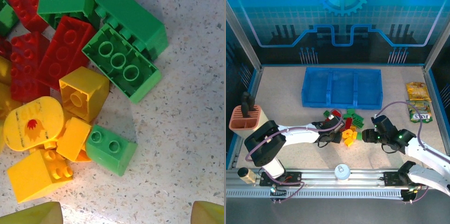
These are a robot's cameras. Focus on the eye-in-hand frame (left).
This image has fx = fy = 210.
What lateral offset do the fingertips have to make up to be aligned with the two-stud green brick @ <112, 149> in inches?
0.4in left.
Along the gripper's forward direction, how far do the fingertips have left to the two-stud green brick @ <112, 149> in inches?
2.7in.
